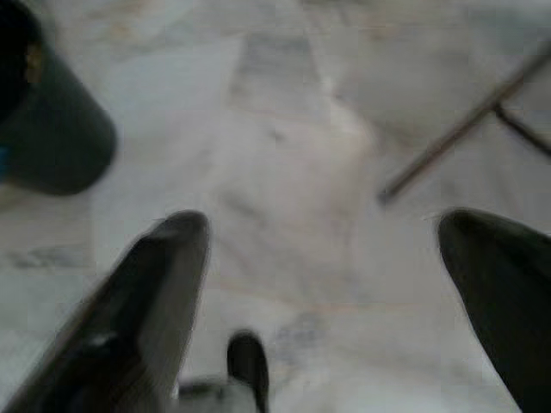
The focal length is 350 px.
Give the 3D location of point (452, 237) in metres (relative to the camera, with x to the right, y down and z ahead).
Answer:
(0.047, 0.009, 0.093)

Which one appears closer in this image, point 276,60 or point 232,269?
point 232,269

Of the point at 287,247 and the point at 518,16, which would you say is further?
the point at 518,16

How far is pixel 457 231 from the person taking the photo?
0.090m

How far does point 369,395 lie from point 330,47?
2.414 feet

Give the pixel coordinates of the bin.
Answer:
[47, 120]

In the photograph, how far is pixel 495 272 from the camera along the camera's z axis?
75 millimetres

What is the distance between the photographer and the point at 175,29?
84.0 cm

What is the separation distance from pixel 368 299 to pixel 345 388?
0.515 feet

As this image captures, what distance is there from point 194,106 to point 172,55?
0.144 meters

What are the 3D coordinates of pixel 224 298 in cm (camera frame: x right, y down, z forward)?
(-9.5, 17.6, 65.5)

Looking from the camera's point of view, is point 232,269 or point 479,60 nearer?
point 232,269

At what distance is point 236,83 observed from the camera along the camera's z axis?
0.807m

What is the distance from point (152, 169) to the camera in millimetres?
774

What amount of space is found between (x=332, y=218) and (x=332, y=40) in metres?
0.439

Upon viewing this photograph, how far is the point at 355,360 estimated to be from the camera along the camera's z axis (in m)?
0.620

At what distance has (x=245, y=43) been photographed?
32.55 inches

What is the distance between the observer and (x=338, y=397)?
604mm
